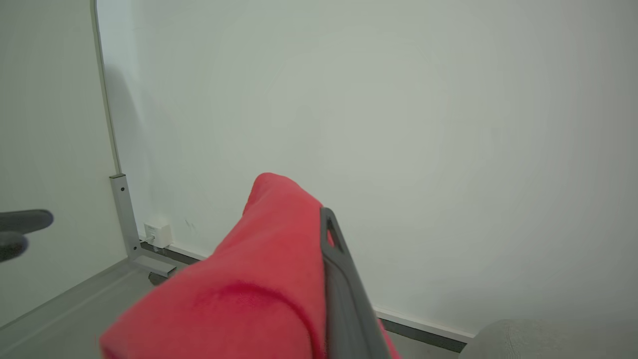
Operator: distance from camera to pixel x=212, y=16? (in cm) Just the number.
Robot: 62.2
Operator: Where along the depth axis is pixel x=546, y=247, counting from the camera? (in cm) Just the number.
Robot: 51.3
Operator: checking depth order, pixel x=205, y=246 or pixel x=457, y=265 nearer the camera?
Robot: pixel x=457, y=265
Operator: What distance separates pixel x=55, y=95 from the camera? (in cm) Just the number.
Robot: 58.0
